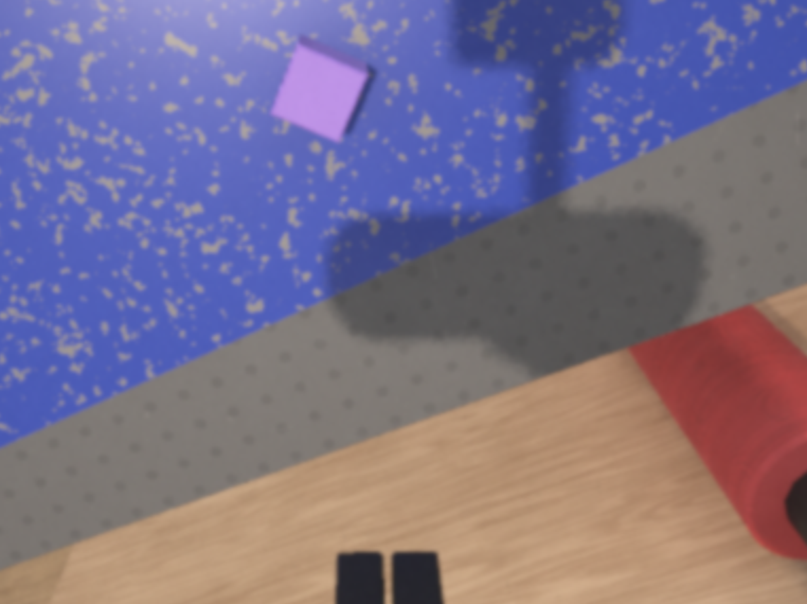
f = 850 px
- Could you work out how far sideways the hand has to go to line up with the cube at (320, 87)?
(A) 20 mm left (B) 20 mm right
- A
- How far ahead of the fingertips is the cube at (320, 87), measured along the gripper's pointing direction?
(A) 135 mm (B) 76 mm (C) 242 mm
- C
